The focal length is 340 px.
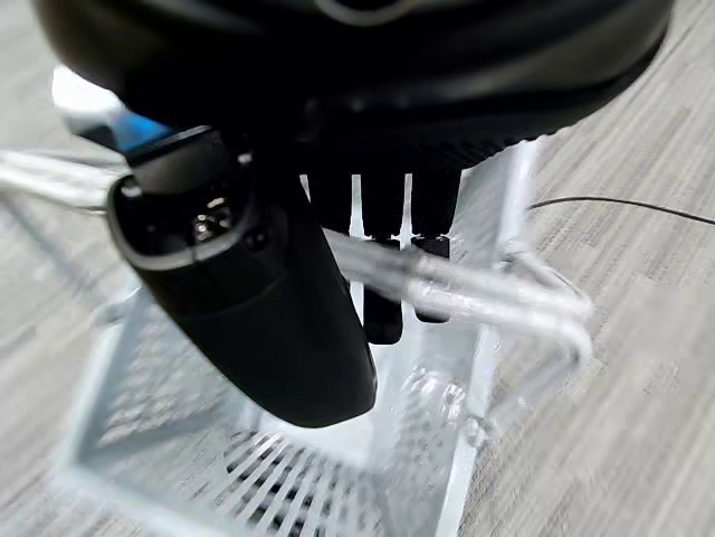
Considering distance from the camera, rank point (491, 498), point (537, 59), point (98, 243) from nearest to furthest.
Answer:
1. point (537, 59)
2. point (491, 498)
3. point (98, 243)

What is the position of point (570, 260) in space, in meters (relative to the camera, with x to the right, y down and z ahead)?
(0.437, -0.040, 0.689)

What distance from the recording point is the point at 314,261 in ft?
0.21

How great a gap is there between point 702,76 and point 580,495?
1.20 m

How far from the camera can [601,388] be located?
1.863ft

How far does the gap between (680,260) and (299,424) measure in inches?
34.80

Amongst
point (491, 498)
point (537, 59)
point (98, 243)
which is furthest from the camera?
point (98, 243)

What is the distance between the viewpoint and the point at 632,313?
2.041 feet

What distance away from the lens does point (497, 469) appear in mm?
528

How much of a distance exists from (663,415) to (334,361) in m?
0.72

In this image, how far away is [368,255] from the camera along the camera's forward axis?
11.1cm

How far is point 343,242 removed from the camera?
0.11 m

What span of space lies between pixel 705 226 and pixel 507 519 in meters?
0.72

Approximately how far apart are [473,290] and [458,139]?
0.10m

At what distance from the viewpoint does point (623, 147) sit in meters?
0.83

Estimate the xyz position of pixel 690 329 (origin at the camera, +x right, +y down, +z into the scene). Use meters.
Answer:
(0.601, 0.089, 0.600)

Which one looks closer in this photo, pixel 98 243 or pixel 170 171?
pixel 170 171

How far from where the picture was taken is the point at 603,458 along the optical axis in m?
0.52

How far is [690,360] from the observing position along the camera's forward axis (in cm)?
57.5

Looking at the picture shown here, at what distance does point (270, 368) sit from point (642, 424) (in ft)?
2.31

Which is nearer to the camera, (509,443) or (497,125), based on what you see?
(497,125)

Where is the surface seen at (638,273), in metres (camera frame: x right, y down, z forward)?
(0.553, -0.012, 0.659)

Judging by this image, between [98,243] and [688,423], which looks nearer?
[688,423]
